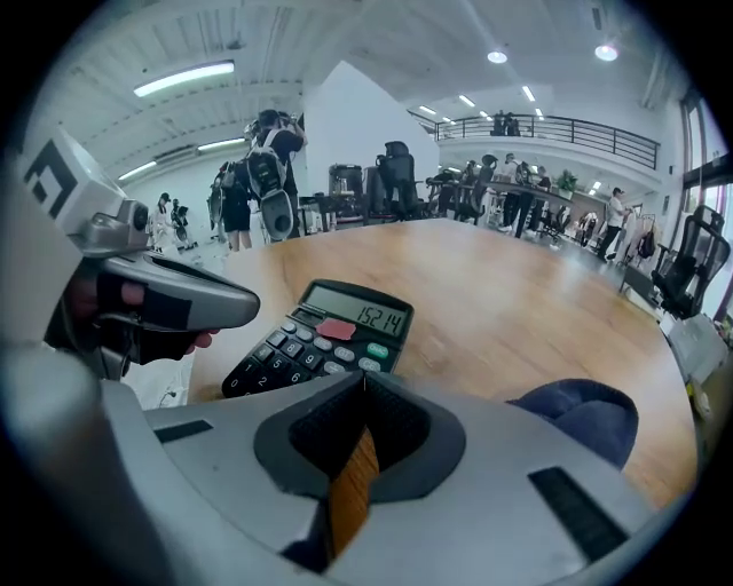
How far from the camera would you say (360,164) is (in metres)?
2.858

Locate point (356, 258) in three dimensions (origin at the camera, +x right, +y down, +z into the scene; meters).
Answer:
(-0.020, -0.067, 0.367)

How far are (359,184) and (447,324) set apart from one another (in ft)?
10.827

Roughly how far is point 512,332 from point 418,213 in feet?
7.104

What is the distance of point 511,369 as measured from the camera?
129 millimetres

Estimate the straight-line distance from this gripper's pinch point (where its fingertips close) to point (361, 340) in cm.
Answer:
3.4

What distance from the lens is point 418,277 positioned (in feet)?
0.947

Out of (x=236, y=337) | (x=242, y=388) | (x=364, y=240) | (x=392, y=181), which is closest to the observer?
(x=242, y=388)

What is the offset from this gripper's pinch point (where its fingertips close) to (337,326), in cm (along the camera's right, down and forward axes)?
(-1.8, -2.0, 4.1)

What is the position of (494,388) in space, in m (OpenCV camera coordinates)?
(0.111, 0.086, 0.117)

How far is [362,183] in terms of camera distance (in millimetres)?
2905

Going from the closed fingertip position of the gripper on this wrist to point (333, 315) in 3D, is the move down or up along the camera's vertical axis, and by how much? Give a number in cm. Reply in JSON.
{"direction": "up", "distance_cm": 2.9}

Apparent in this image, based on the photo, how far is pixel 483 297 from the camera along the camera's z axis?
0.764ft

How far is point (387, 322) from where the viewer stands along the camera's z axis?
146 millimetres

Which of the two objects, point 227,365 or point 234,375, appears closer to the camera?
point 234,375

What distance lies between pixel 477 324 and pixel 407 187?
1.964 m

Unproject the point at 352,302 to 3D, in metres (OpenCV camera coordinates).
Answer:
(-0.013, 0.013, 0.163)

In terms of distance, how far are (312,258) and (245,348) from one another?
253mm

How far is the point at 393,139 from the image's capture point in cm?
301.8

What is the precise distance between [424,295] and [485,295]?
0.100m

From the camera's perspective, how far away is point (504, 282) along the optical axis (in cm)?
27.1

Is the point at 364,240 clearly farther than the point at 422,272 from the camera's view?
Yes

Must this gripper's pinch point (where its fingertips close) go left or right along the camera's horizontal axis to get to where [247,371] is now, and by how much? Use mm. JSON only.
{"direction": "left", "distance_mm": 80}

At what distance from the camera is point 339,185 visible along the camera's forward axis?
5.150 feet

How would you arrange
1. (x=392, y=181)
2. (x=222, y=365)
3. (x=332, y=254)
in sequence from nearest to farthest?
(x=222, y=365), (x=332, y=254), (x=392, y=181)

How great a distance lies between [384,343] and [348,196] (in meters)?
1.605
